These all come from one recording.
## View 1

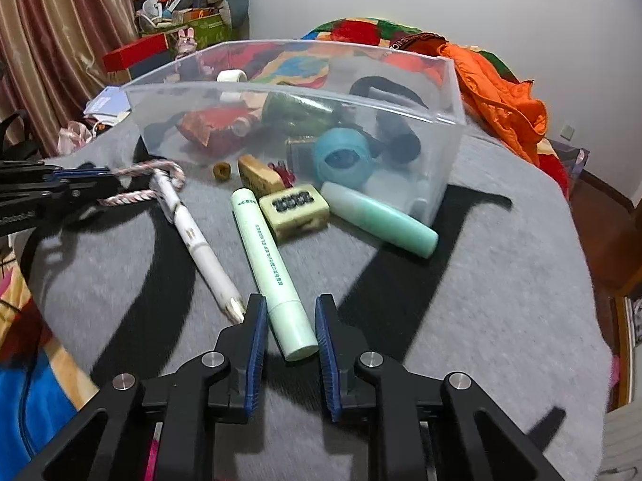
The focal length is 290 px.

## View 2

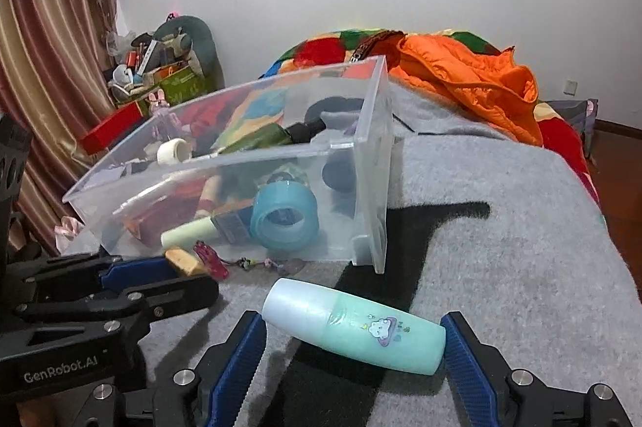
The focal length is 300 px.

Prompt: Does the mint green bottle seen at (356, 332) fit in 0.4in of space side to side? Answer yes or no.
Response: No

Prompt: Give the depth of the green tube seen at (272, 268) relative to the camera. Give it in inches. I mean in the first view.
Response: Around 5.3in

